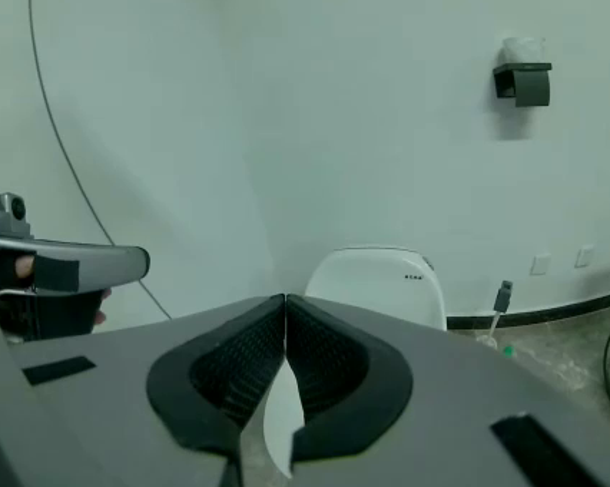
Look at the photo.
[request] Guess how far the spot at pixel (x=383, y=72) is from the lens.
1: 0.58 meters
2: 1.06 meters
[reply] 1
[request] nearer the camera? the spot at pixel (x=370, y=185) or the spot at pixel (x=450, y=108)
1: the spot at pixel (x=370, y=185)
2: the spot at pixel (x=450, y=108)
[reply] 2
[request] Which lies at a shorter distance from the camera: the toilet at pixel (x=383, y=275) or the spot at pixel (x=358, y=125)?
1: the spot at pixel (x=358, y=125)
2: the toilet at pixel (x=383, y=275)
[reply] 2
